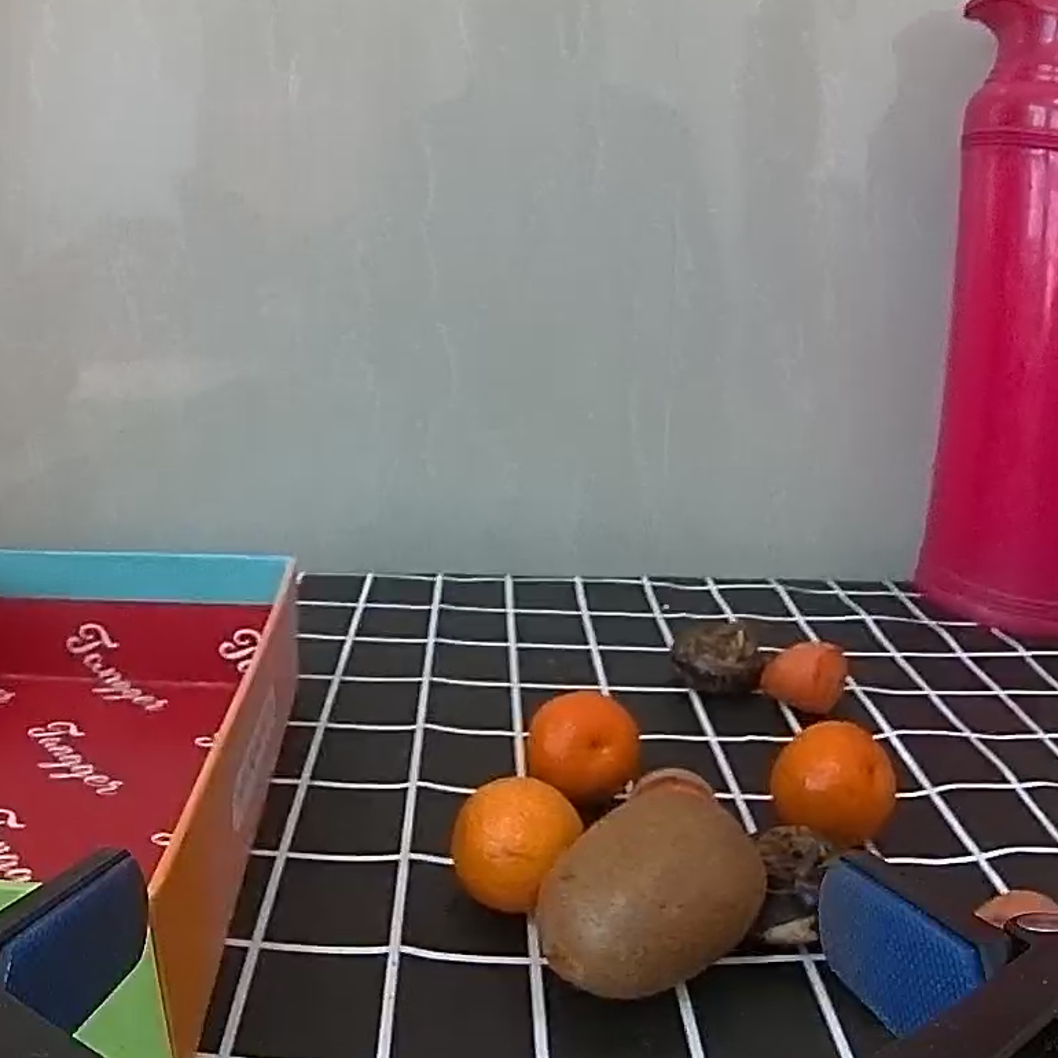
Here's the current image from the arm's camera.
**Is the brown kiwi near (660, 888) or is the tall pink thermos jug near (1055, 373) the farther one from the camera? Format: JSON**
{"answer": "tall pink thermos jug"}

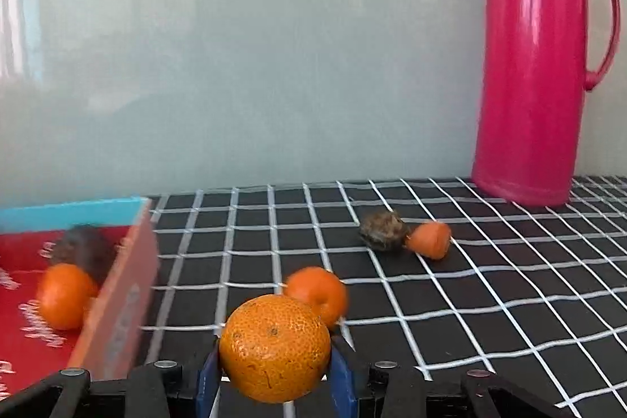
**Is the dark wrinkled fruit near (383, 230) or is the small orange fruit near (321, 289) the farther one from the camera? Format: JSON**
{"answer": "dark wrinkled fruit"}

